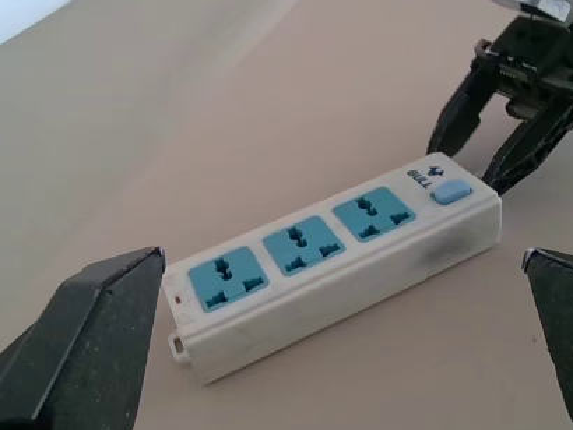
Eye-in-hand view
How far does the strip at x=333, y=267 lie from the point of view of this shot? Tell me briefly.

Depth: 26.8 cm.

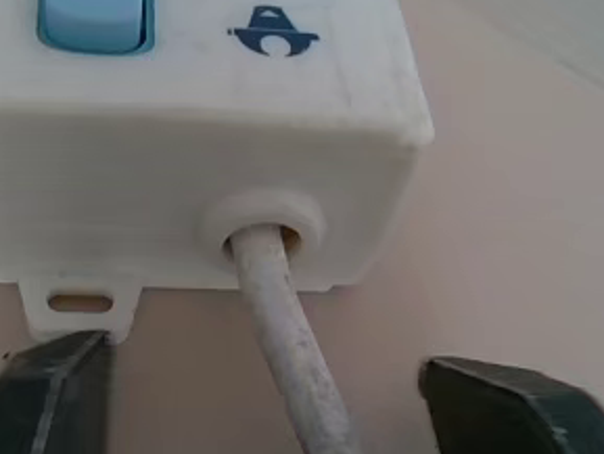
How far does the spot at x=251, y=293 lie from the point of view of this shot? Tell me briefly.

Depth: 10.0 cm.

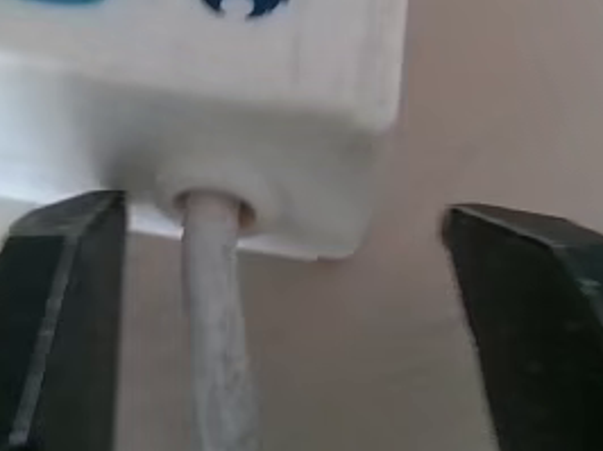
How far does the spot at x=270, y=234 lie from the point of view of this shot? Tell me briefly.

Depth: 11.7 cm.

